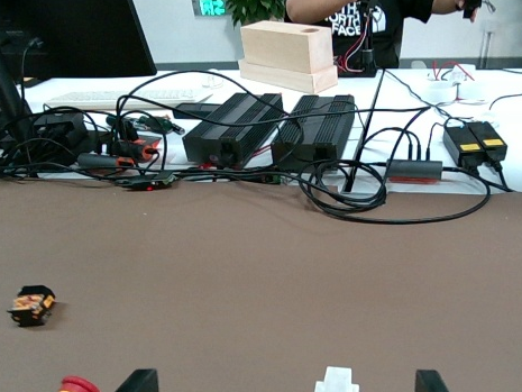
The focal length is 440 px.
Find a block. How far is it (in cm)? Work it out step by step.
Location: (283, 45)
Opposite edges: (284, 69), (289, 23)
Size in the image = √((289 − 284)² + (69 − 23)²) = 46 px
True size ≈ 12.0 cm
Depth = focal length × true size / size in the image = 440 × 12.0 / 46 = 114.8 cm
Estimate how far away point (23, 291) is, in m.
0.533
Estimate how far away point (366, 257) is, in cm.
58.7
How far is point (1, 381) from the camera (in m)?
0.464
